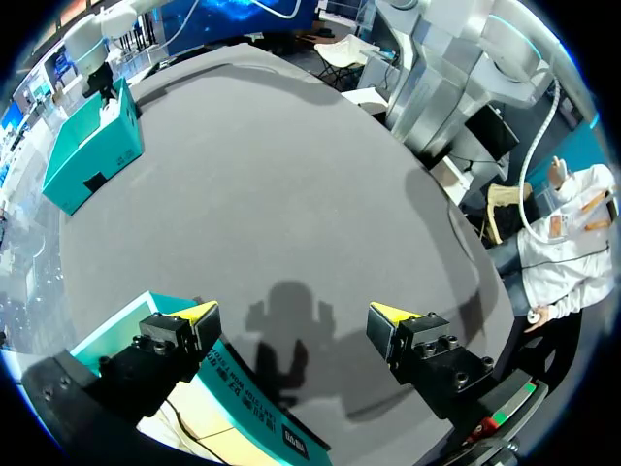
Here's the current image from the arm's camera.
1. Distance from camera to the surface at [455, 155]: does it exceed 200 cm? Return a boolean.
false
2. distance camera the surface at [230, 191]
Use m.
0.368 m
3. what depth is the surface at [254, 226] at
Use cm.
35.0 cm
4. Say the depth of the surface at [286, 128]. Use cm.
44.9 cm
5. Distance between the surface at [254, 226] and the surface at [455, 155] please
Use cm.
115.2 cm
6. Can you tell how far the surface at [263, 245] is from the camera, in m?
0.340 m
